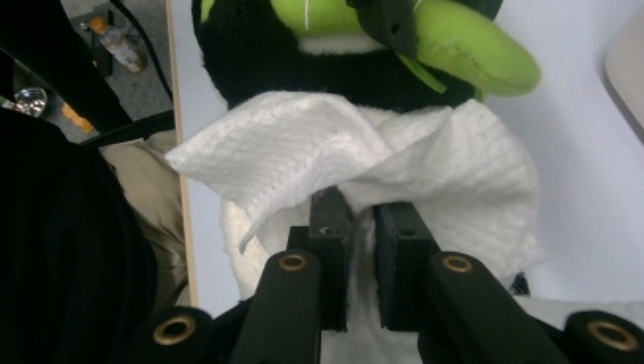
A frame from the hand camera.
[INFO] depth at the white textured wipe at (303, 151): 8 cm
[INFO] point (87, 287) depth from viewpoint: 29 cm
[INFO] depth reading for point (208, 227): 24 cm
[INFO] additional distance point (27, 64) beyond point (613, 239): 21 cm
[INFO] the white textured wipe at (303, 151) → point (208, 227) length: 18 cm
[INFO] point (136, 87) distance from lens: 115 cm
